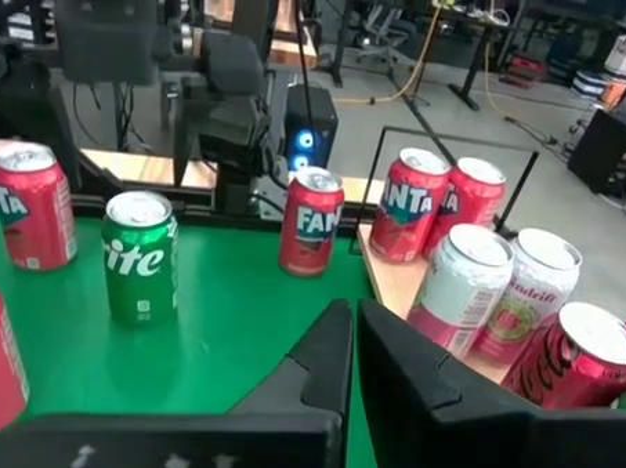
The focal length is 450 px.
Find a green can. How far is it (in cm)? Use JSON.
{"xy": [138, 232], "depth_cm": 37.6}
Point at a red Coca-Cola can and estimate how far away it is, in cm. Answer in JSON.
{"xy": [572, 372], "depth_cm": 29.0}
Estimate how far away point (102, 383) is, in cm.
38.5
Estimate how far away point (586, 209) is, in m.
2.915
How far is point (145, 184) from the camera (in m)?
0.622
